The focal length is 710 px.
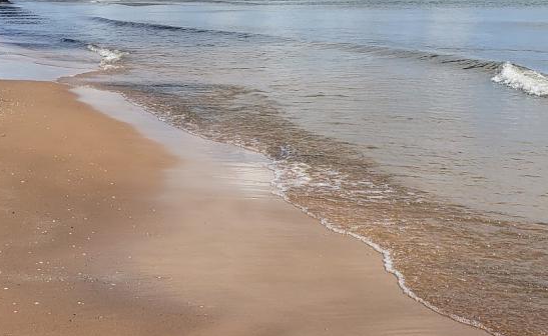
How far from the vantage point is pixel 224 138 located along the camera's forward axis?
42.3 ft

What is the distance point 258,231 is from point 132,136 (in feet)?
17.7

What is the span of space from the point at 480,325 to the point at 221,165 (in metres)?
5.65

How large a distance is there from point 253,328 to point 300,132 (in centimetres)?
859

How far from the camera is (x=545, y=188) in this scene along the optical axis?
998 cm

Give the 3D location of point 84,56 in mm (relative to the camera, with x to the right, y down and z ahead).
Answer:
(-7881, -4630, 28516)

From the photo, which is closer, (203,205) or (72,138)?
(203,205)

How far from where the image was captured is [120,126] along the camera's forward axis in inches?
520

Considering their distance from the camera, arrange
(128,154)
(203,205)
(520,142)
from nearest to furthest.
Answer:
(203,205) → (128,154) → (520,142)

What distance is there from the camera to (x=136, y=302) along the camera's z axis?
18.1 feet

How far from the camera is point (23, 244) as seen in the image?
21.4 feet

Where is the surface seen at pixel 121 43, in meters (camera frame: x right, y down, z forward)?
(-8.13, -6.63, 36.70)

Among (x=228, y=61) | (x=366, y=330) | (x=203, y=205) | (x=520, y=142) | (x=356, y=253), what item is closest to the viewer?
(x=366, y=330)

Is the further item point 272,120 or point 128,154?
point 272,120

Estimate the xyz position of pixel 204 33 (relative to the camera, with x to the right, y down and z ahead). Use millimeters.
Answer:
(-4539, -8779, 45407)

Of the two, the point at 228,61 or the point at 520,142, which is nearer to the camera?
the point at 520,142

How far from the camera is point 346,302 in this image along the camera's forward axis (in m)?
5.90

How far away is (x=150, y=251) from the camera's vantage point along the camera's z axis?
6741 millimetres

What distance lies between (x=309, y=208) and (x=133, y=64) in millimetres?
18906

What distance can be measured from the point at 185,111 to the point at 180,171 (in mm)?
5831

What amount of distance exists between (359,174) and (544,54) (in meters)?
25.2

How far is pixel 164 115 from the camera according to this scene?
1509 cm

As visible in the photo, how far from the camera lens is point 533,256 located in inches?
287
